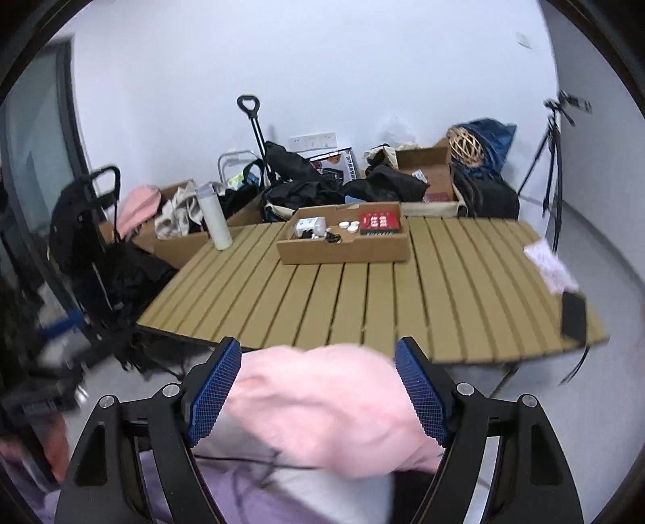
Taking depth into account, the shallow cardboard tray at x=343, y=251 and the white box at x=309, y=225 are 7.0in apart.
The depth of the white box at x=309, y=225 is 27.6in.
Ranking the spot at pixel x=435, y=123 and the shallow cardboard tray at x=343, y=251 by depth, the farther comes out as the spot at pixel x=435, y=123.
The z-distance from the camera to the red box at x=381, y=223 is 25.8in.
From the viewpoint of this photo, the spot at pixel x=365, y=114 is 40.2in away.
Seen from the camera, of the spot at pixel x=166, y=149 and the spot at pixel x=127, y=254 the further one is the spot at pixel x=166, y=149.
